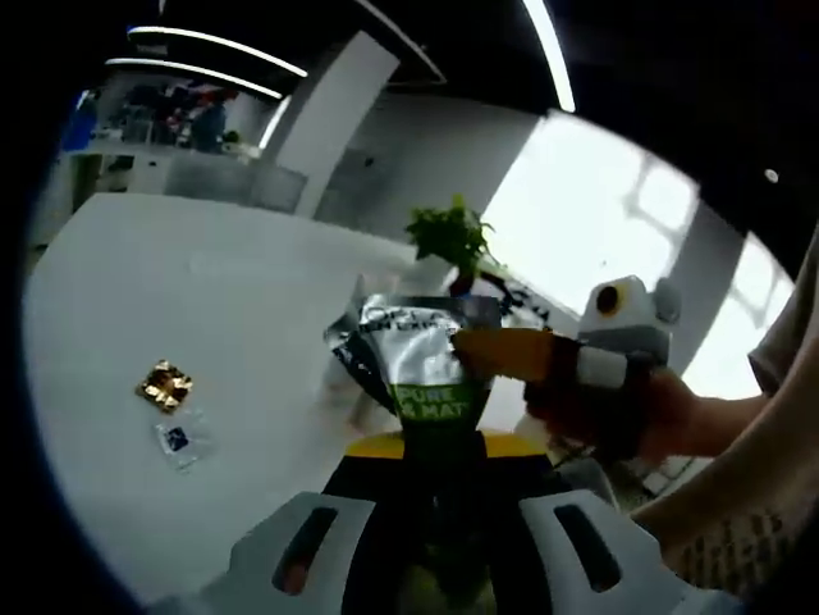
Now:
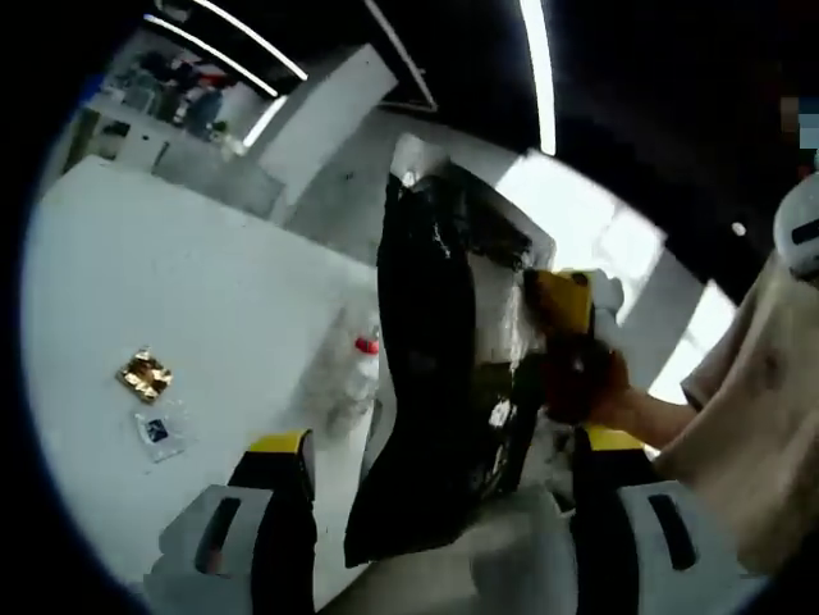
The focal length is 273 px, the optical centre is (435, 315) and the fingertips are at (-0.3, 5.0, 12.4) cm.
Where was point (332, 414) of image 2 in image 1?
[360, 405]
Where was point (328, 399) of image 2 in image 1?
[355, 389]
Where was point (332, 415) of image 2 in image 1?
[361, 406]
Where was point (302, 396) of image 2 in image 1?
[327, 390]
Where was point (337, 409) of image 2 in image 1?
[365, 398]
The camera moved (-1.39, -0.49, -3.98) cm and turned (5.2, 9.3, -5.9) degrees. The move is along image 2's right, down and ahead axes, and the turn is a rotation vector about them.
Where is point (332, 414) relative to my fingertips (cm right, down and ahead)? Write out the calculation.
Same point in image 1: (360, 405)
Lens distortion: too large to triangulate
Depth ≈ 30.7 cm
Right of the camera ≈ -13.0 cm
Down from the camera ≈ 12.4 cm
From the fingertips = (right, down, depth) - fingertips = (-13.0, 12.4, 30.7) - (-0.3, 5.0, 12.4) = (-12.7, 7.4, 18.3) cm
Would closing now pinch that exact spot? no
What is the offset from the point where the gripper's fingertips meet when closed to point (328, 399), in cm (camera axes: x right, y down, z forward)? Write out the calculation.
Same point in image 1: (355, 389)
Lens distortion: too large to triangulate
Depth ≈ 34.1 cm
Right of the camera ≈ -14.8 cm
Down from the camera ≈ 11.5 cm
From the fingertips = (right, down, depth) - fingertips = (-14.8, 11.5, 34.1) - (-0.3, 5.0, 12.4) = (-14.5, 6.5, 21.7) cm
Would closing now pinch that exact spot? no
